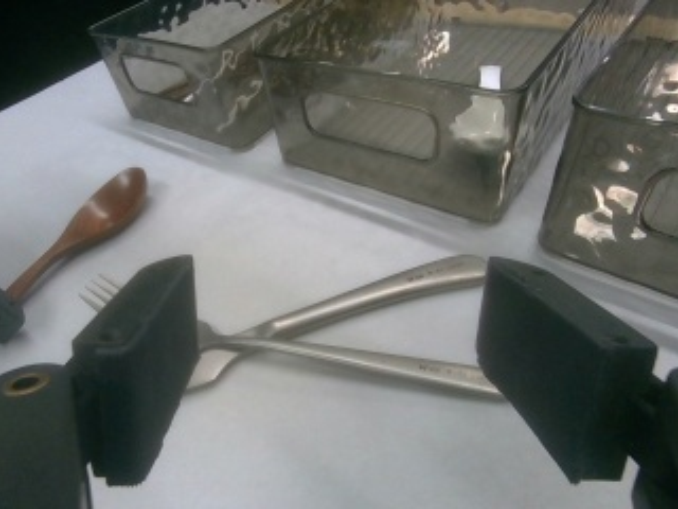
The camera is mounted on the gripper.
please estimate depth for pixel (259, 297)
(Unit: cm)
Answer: 23.5 centimetres.
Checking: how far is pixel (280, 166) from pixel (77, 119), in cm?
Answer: 23.6 centimetres.
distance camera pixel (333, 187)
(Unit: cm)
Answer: 29.2 centimetres.
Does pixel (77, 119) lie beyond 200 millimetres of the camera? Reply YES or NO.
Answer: YES.
